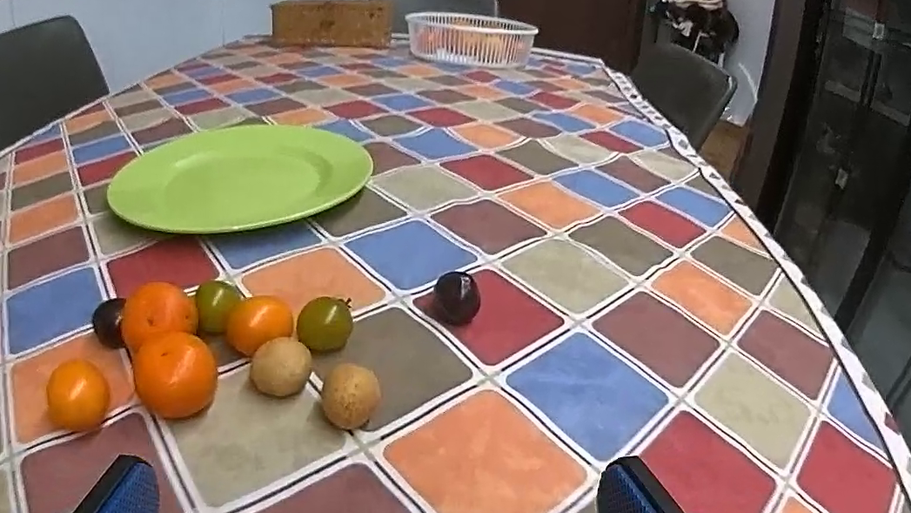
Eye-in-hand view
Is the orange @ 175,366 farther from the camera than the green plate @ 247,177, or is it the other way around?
green plate

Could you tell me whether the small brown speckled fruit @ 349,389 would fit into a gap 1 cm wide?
No

